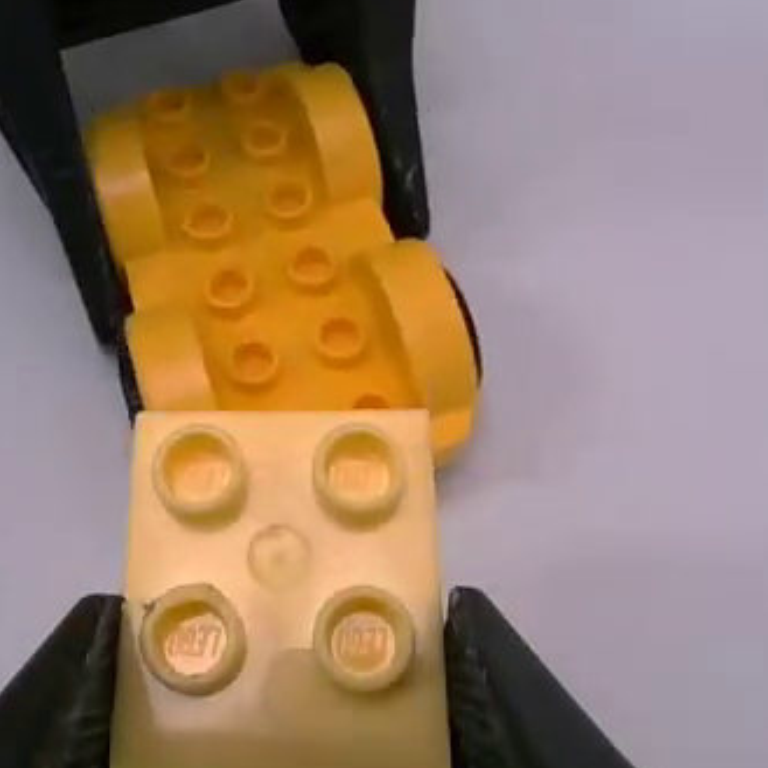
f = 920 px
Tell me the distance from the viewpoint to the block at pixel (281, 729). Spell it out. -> Eight centimetres.
